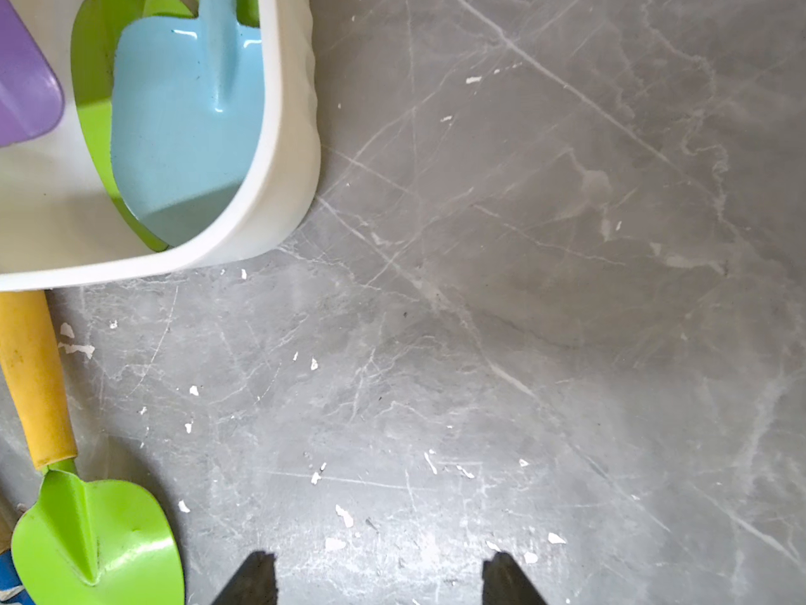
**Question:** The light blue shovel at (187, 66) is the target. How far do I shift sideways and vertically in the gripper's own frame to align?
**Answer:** left: 3.1 inches; up: 4.0 inches

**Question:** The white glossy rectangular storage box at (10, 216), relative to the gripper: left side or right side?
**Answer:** left

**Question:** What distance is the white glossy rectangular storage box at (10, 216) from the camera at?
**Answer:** 7.4 inches

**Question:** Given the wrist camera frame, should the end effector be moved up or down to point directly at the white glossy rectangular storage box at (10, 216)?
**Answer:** up

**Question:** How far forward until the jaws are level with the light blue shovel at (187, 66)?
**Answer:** 5.6 inches

